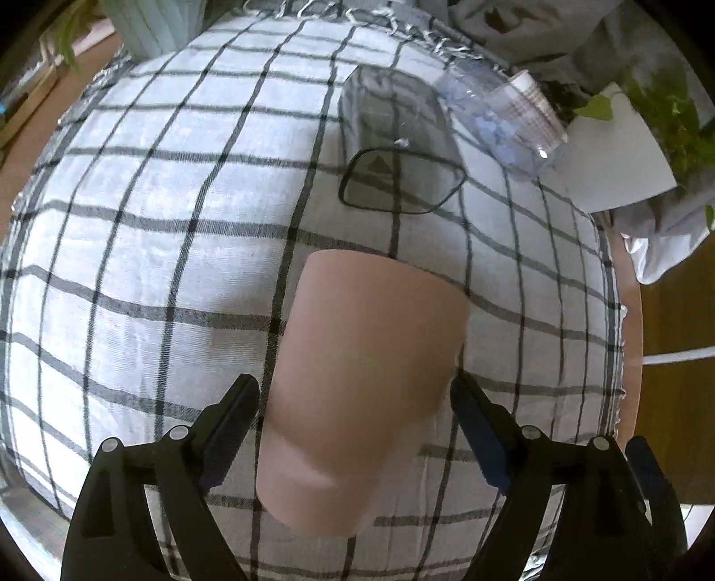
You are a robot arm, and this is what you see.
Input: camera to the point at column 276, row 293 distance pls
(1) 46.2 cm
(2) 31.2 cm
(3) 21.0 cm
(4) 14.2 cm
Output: 4
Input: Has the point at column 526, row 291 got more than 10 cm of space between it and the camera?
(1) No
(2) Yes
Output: 2
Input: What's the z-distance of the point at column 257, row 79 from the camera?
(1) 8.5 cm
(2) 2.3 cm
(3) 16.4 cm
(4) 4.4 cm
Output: 3
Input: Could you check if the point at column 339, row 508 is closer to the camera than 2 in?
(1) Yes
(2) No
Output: 2
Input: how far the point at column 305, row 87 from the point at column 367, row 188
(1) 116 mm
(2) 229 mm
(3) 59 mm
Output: 1
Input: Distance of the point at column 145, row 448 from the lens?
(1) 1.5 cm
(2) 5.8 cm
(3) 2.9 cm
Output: 2
